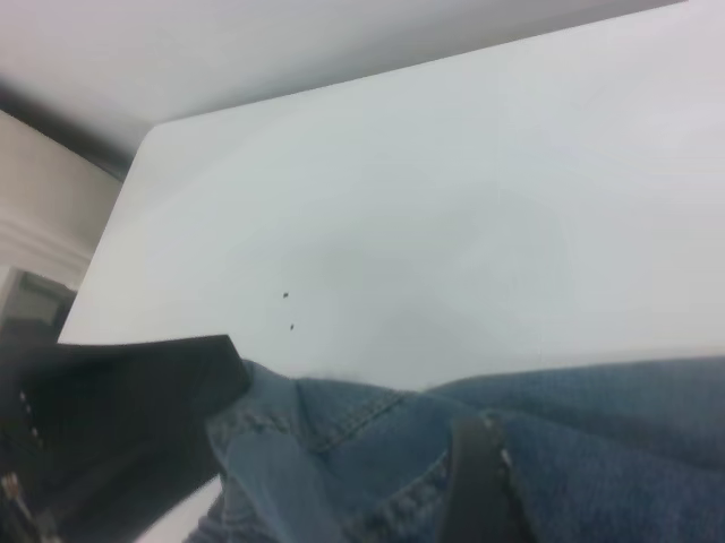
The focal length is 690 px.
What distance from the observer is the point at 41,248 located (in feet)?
2.495

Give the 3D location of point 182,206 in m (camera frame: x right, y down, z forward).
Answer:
(-0.144, -0.059, 0.573)

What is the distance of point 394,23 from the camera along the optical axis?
0.439 meters

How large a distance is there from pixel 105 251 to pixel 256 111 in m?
0.230

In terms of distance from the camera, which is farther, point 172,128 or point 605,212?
point 172,128

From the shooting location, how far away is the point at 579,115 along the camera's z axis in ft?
0.993

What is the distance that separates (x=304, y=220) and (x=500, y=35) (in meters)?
0.161

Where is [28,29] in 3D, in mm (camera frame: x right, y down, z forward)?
(-280, -213, 595)

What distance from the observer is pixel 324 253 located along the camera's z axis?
405 millimetres

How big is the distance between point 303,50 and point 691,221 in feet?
1.084

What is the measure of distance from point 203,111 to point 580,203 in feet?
1.463

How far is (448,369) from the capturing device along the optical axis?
306 millimetres

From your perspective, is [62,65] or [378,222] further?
[62,65]

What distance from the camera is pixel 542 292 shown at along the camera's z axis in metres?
0.285

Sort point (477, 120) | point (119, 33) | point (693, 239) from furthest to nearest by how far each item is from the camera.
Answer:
1. point (119, 33)
2. point (477, 120)
3. point (693, 239)

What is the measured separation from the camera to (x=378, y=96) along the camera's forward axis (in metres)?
0.421

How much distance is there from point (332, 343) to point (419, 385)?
71 millimetres

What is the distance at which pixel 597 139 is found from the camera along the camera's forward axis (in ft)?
0.955

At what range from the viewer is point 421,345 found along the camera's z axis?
323 millimetres

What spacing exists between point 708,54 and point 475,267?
0.409ft

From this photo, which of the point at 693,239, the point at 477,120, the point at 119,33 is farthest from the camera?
the point at 119,33

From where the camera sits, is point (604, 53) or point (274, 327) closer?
point (604, 53)

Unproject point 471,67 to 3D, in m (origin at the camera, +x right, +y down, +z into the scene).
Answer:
(0.061, -0.112, 0.367)
